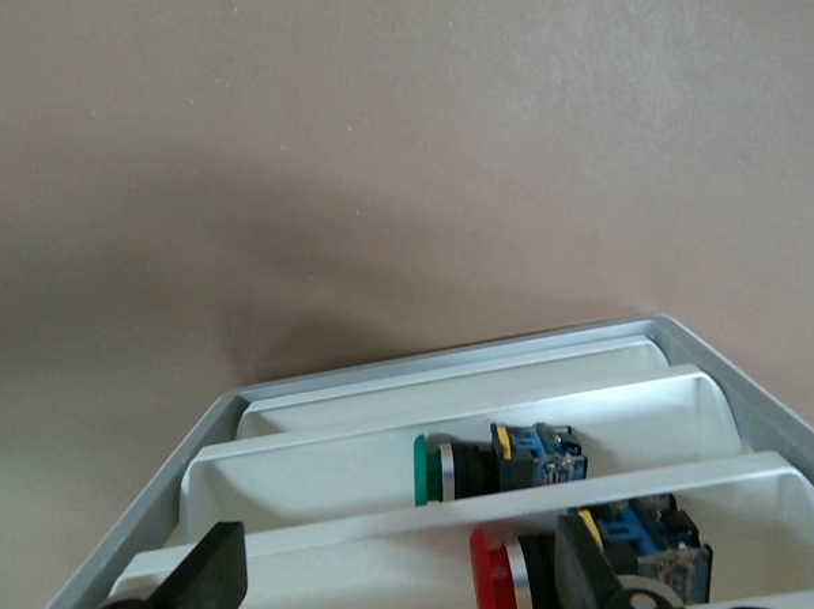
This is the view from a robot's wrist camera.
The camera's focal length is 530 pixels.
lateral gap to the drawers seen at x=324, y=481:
Left 4.5 cm.
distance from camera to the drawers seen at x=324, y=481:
25.9 cm.
